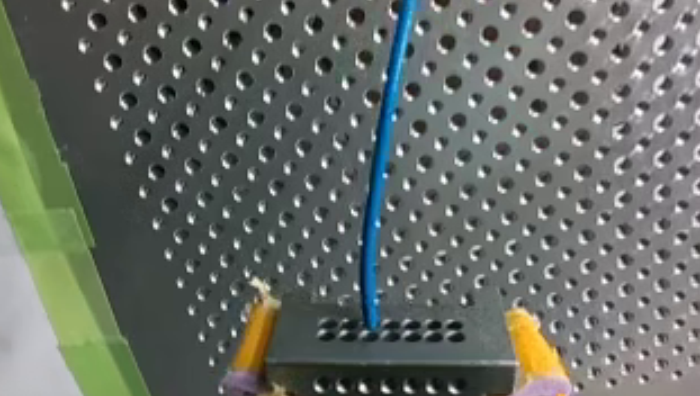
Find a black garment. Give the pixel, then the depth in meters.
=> There isn't a black garment in this view.
Do you have the perforated table in sight?
=> Yep.
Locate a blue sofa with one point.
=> I can't find the blue sofa in this picture.
